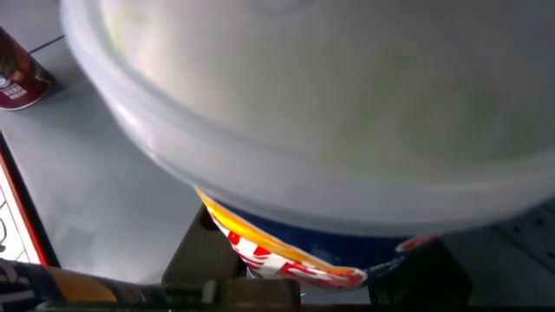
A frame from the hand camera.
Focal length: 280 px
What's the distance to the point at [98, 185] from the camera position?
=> 26.8 cm
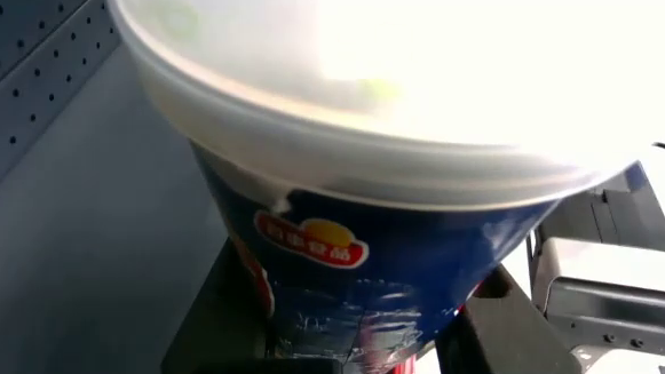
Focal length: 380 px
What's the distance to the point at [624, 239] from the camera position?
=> 44.2 cm
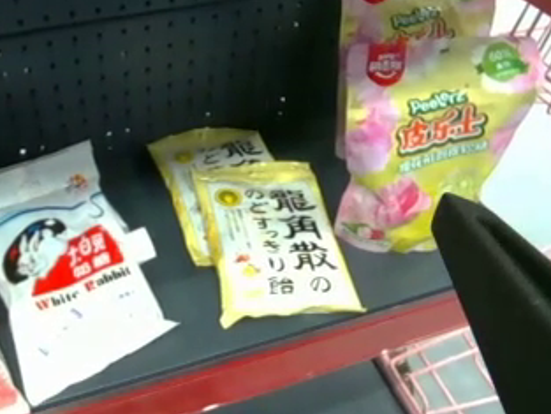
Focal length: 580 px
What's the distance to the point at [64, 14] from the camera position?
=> 51.7 cm
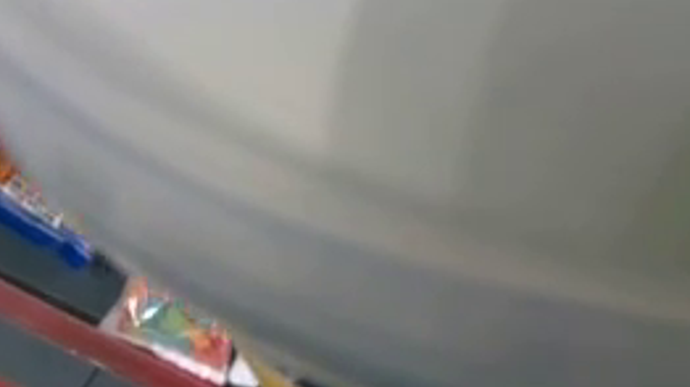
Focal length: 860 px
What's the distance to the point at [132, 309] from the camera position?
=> 77.6 cm
